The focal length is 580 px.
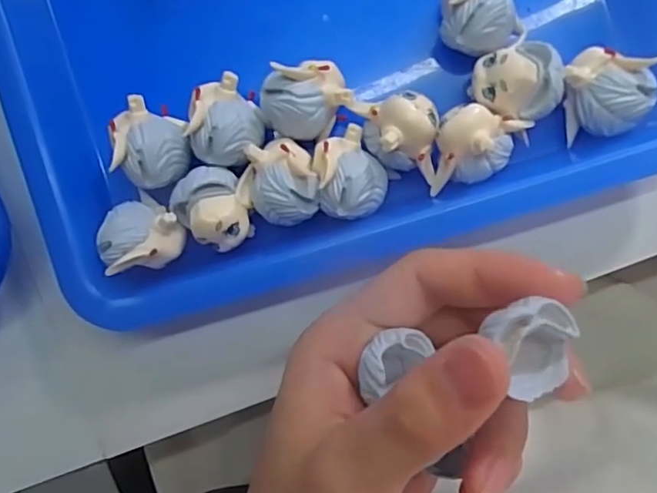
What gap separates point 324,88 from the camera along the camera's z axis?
7.36 inches

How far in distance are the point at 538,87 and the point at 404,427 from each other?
0.115m

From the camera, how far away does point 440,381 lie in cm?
12.8

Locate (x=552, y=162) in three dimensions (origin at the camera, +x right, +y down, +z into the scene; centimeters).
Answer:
(7.7, -2.9, 19.7)

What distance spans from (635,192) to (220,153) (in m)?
0.143

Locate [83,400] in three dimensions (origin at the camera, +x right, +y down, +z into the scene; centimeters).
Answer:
(-9.4, 5.9, 22.5)

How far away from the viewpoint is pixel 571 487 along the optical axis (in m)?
0.201

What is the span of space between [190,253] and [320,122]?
0.064 m

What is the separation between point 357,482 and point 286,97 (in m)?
0.115

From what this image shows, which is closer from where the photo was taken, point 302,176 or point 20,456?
point 302,176

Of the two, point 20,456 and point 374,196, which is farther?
point 20,456

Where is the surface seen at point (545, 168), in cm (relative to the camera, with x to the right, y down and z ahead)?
(7.4, -2.7, 19.7)

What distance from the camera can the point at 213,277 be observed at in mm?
207

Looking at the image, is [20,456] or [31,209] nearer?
[31,209]

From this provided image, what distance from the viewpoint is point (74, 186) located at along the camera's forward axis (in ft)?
0.651

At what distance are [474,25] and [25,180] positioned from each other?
15.4cm

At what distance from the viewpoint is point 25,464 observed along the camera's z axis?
231 millimetres

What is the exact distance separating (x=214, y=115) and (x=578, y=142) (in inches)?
4.81

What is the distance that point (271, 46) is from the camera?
0.226m

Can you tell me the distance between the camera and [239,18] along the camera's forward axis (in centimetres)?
22.1

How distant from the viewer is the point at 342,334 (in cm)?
16.0

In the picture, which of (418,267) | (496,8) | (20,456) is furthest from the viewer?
(20,456)

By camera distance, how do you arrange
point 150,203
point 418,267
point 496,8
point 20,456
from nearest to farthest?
point 418,267 < point 496,8 < point 150,203 < point 20,456
